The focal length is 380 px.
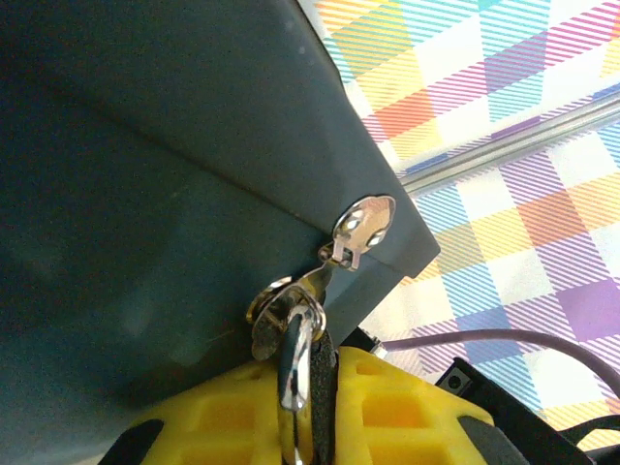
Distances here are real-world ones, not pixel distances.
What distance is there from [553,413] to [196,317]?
74.5 centimetres

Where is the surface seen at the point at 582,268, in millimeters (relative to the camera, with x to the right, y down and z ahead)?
(484, 61, 655)

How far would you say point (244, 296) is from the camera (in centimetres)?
7.7

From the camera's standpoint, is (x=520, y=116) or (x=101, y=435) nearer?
(x=101, y=435)

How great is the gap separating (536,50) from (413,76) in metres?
0.189

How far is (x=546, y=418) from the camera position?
61.7 cm

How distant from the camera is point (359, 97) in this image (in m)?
0.583

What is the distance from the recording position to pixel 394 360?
1.717 ft

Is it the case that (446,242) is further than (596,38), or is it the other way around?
(446,242)

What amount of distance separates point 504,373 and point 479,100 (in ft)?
1.561

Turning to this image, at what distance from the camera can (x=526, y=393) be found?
639mm

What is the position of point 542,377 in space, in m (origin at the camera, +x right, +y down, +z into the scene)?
(0.401, 0.243, 0.636)

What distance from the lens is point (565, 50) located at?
0.574m

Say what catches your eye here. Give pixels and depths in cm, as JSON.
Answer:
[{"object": "padlock", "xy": [292, 360], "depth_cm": 6.4}]

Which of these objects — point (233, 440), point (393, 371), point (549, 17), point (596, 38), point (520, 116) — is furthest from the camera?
point (520, 116)

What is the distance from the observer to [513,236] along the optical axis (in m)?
0.721

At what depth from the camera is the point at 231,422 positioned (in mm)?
70

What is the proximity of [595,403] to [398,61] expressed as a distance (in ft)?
2.001
